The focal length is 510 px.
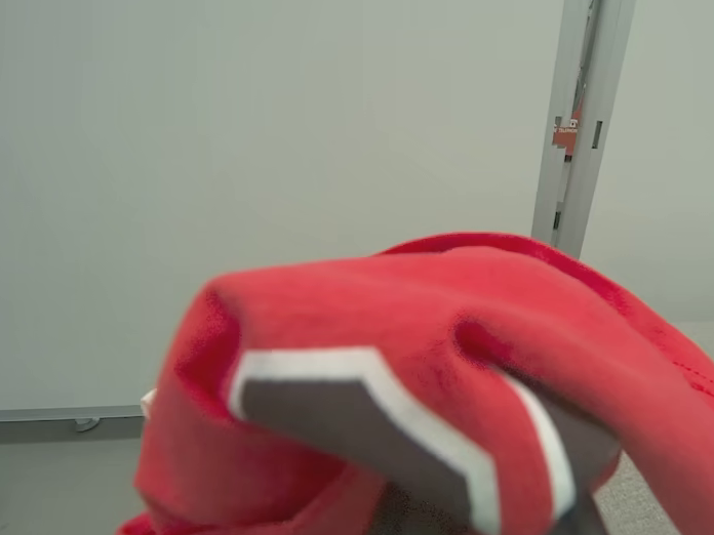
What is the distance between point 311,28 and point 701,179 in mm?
543

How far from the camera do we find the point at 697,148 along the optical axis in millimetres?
611

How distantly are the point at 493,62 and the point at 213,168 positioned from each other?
35.3cm

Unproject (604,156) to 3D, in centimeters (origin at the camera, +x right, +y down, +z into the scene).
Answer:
(32.6, -15.0, 62.4)

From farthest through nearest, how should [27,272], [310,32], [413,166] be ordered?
1. [27,272]
2. [413,166]
3. [310,32]

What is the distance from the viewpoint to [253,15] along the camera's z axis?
573 millimetres

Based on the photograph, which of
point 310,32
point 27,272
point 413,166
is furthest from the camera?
point 27,272

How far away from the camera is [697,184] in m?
0.631

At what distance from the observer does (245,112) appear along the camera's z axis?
0.618 m

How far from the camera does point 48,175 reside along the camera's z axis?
0.654 m

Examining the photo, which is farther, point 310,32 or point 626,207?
point 626,207

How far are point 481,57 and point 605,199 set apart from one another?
25.4cm

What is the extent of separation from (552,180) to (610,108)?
11.6 cm

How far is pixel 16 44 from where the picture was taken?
1.945 ft

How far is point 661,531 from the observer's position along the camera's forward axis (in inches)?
9.54

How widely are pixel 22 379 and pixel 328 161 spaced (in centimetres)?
52.2

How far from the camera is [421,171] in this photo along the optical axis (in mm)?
641

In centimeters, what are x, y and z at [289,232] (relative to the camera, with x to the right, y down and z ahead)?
(-8.1, -4.4, 67.8)

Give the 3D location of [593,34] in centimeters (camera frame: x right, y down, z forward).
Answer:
(28.5, -28.7, 58.0)

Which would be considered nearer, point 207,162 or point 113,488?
point 207,162

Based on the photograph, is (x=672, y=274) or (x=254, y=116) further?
(x=672, y=274)

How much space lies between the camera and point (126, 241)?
687 millimetres

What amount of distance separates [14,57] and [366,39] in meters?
0.360
